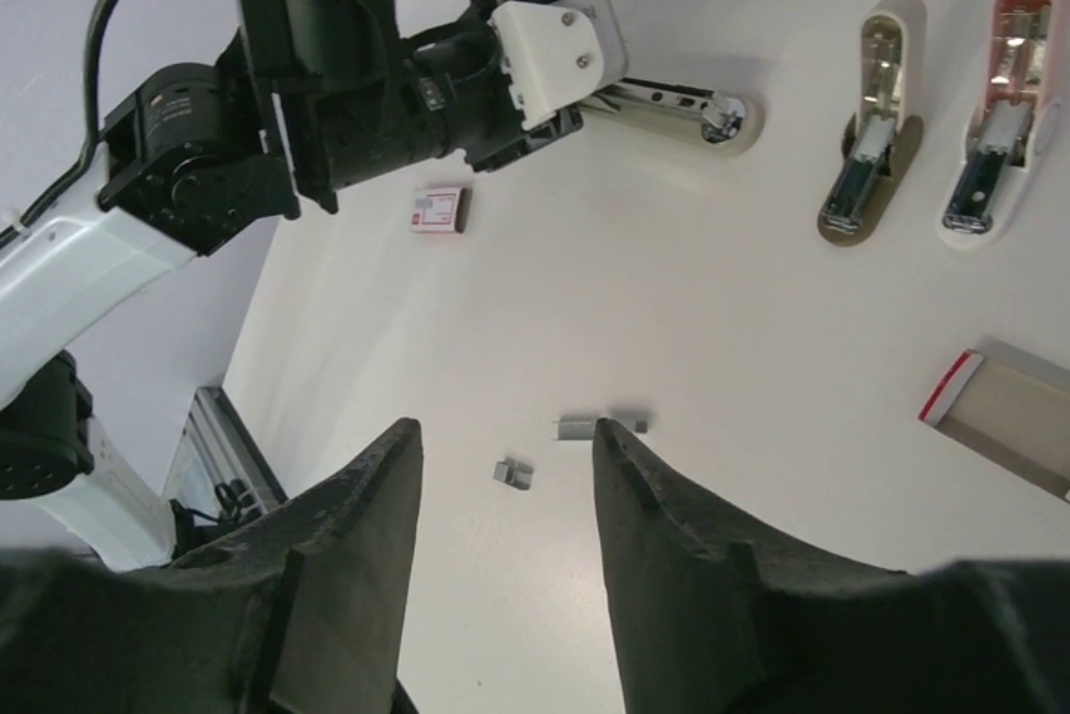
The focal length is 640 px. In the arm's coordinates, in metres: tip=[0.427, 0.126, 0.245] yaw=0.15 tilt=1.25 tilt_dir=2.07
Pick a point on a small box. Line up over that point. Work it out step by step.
Small box: at (1048, 435)
Where the gripper would land: (849, 462)
Gap right in the picture ≈ 0.078 m
Gap up in the picture ≈ 0.007 m
Picture right, in the arm's axes = (cos(yaw), sin(yaw)) = (cos(0.15), sin(0.15)) = (0.989, 0.149)
Picture up, in the arm's axes = (-sin(yaw), cos(yaw)) = (-0.149, 0.989)
Move = gap right × picture right + gap up × picture up = 0.078 × (0.989, 0.149) + 0.007 × (-0.149, 0.989) = (0.076, 0.019) m
Goal = tip + move = (0.427, 0.126) + (0.076, 0.019) = (0.503, 0.145) m
Distance to move = √(0.076² + 0.019²) = 0.078 m
Lined up to begin with (within 0.02 m)? 0.078 ≥ 0.02, so no
